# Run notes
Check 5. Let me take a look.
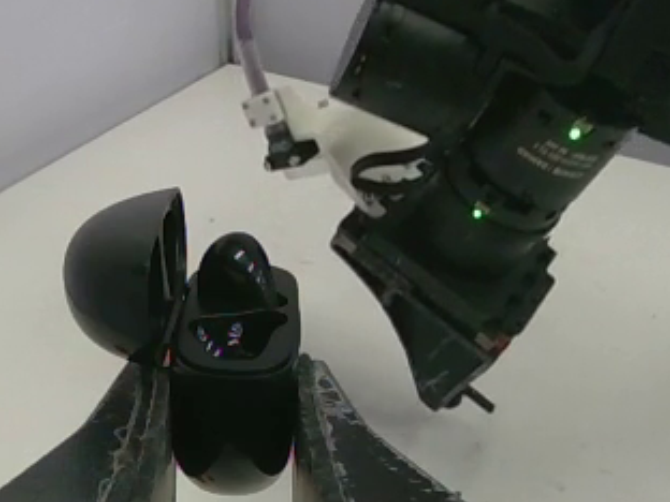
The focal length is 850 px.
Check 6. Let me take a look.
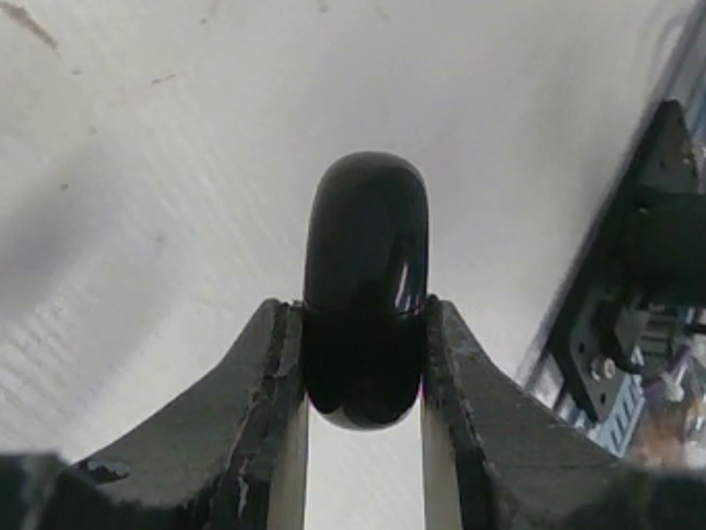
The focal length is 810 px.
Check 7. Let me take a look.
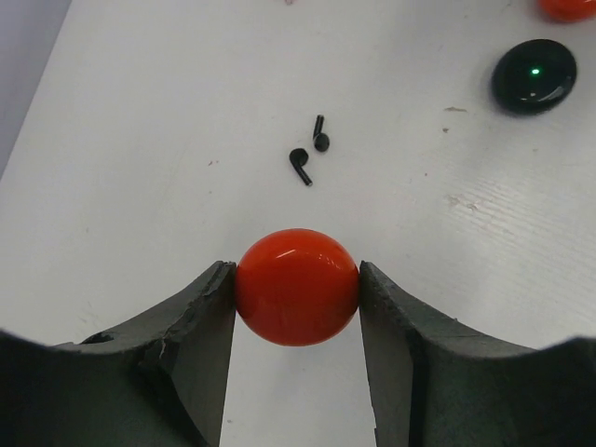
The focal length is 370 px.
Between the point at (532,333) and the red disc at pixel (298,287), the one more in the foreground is the red disc at pixel (298,287).
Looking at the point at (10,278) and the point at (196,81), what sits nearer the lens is the point at (196,81).
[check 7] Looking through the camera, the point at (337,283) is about 0.137 m away.
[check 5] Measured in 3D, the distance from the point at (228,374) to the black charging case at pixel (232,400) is 0.004 m.
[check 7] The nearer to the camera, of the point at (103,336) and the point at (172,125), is the point at (103,336).
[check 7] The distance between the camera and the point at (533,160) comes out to 0.248 m.
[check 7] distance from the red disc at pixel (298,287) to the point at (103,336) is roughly 0.072 m
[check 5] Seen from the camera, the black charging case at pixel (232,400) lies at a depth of 0.125 m.
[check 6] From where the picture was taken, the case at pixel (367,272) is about 0.126 m away.
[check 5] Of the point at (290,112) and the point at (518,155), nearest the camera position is the point at (518,155).
